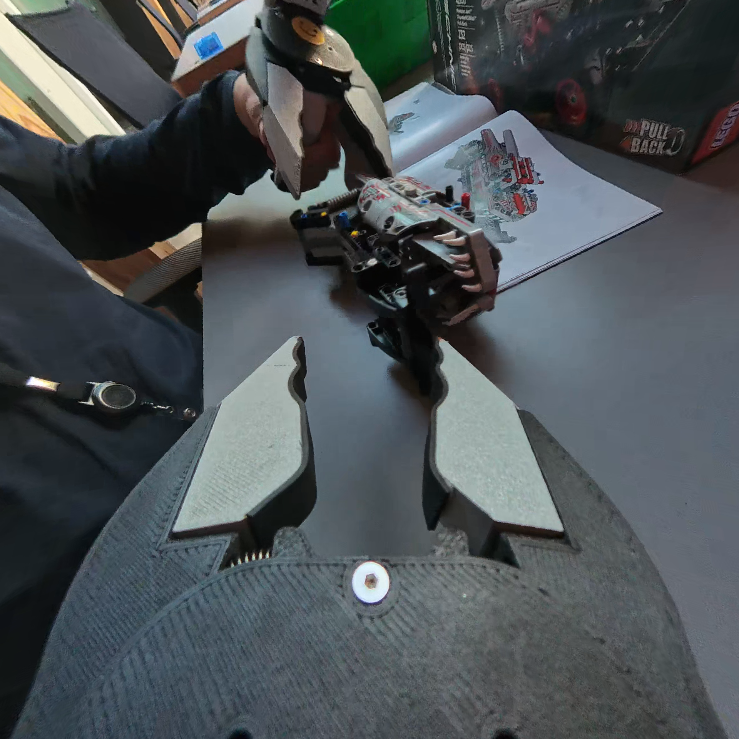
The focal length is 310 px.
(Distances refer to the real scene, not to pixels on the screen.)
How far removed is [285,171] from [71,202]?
0.300m

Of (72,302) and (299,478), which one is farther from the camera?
(72,302)

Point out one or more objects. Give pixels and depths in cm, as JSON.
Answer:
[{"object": "grey table", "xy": [599, 360], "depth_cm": 16.4}, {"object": "open instruction booklet", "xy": [540, 192], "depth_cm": 24.2}, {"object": "model", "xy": [403, 228], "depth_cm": 15.5}]

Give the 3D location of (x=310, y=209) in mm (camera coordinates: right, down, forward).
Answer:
(-43, -117, 227)

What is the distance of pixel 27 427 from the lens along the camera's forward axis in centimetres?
19.6

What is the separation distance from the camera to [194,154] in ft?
1.057

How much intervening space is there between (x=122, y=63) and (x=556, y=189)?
63.44 inches

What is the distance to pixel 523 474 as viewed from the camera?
0.238 ft

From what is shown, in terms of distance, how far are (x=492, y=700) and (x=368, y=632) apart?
0.055 feet

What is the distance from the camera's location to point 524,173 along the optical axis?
25.5 cm

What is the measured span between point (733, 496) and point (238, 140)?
16.97 inches

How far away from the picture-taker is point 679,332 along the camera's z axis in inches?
6.21

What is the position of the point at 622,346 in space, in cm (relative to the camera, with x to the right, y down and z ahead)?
(13.4, -1.2, 16.4)

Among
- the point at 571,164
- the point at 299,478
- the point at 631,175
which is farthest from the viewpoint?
the point at 571,164

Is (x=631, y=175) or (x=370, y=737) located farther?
(x=631, y=175)

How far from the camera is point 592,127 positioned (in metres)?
0.238

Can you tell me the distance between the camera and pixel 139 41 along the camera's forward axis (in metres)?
4.679

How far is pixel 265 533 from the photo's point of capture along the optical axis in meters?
0.065
